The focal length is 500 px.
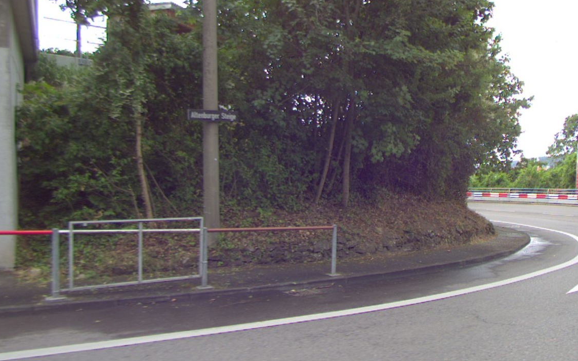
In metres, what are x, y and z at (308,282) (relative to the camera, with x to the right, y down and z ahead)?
(0.35, 1.75, 8.93)

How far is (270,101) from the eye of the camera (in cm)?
1168

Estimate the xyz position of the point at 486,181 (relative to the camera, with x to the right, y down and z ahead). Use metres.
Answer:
(20.13, 0.09, 49.76)

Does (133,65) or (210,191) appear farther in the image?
(210,191)

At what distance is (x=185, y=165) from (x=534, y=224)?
20.7 metres

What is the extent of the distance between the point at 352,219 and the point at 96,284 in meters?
6.55

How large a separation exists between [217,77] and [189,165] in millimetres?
1920

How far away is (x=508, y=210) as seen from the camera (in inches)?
1378

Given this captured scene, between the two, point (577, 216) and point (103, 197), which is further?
point (577, 216)

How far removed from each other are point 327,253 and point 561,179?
43637 millimetres

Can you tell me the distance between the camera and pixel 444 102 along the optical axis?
13467 mm

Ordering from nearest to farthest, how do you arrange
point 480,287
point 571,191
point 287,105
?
point 480,287 → point 287,105 → point 571,191

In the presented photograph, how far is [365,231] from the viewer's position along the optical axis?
1234 cm

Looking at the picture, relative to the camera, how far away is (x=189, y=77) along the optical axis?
10.6 m

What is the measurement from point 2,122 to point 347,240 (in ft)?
23.2

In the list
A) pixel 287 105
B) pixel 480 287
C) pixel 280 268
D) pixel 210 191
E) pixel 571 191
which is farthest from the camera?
pixel 571 191

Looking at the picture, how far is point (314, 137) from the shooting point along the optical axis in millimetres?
13889

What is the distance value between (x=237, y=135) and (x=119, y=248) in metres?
3.90

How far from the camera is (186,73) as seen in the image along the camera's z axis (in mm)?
10644

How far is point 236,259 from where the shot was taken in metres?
9.77

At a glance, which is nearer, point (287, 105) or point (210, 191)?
point (210, 191)

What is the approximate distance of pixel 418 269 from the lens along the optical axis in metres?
10.7

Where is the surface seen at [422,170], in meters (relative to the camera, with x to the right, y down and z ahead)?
(4.73, -0.33, 17.51)
